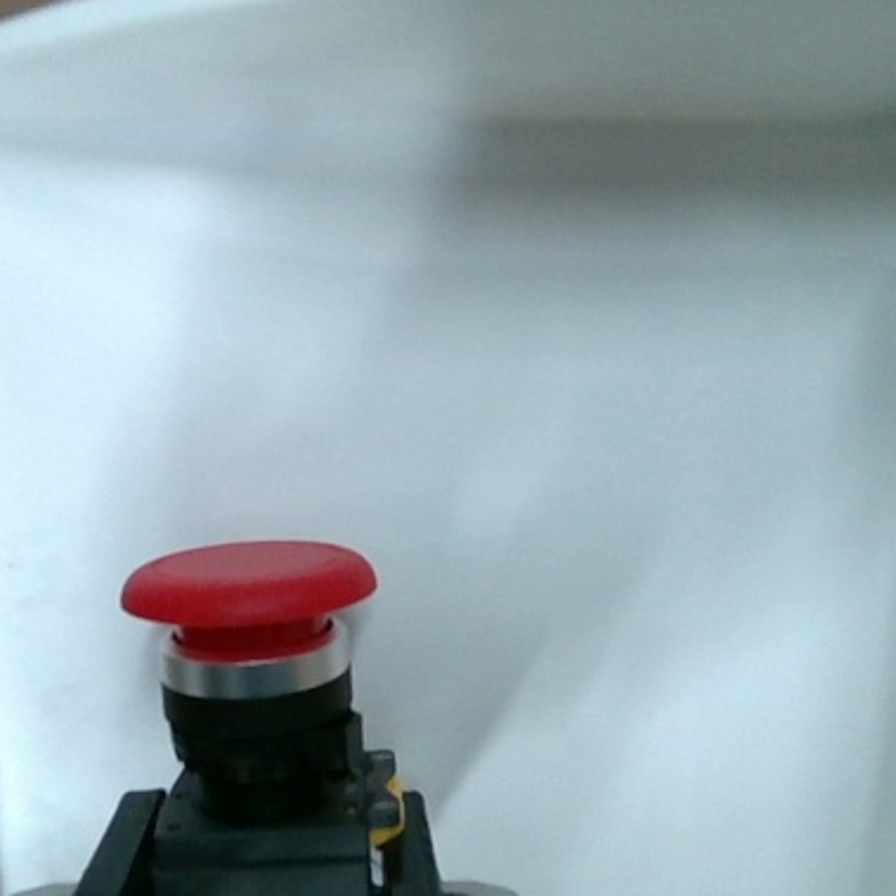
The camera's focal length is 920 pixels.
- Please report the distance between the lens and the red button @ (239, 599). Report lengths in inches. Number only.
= 5.7
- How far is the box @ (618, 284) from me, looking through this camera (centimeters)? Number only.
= 17.1
